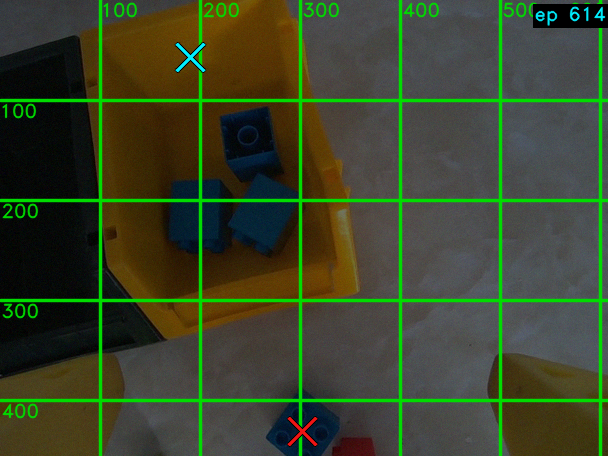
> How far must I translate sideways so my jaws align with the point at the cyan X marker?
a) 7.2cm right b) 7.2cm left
b)
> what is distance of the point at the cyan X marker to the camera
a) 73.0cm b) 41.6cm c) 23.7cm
c)
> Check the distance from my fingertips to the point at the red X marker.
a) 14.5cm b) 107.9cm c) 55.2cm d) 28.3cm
a)
